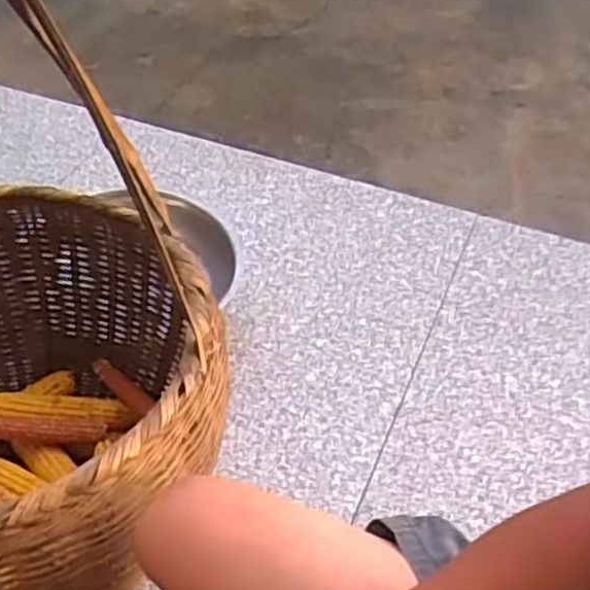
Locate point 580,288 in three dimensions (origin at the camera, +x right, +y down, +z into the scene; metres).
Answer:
(0.492, -0.009, 1.377)

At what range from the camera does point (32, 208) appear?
100.1cm

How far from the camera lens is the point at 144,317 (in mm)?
1058

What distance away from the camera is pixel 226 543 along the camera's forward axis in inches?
21.66

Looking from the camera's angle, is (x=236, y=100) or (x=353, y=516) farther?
(x=236, y=100)

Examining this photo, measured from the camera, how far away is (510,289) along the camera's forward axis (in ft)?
4.564

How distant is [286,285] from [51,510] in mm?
801

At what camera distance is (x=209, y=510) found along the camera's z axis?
0.572 m

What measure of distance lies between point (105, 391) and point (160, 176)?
0.638m

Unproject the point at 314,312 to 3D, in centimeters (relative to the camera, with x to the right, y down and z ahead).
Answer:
(3.2, 3.2, 133.9)

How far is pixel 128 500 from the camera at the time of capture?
664 mm

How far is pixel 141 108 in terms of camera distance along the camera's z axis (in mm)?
1970

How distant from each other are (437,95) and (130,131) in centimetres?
85.9

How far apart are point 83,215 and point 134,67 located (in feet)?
3.867

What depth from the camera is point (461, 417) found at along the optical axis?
1180 mm

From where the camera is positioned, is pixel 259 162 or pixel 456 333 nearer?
pixel 456 333

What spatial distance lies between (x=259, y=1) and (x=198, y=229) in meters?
1.390

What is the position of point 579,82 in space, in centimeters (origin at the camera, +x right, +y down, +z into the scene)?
(74.5, -55.8, 211.6)

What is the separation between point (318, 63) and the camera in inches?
87.56

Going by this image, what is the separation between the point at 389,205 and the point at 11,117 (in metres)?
0.892

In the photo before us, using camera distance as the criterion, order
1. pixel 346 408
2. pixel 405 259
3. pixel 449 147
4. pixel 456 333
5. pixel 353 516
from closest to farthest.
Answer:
pixel 353 516, pixel 346 408, pixel 456 333, pixel 405 259, pixel 449 147

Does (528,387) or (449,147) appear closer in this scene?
(528,387)

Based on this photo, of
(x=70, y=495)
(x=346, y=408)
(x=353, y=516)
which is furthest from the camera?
(x=346, y=408)
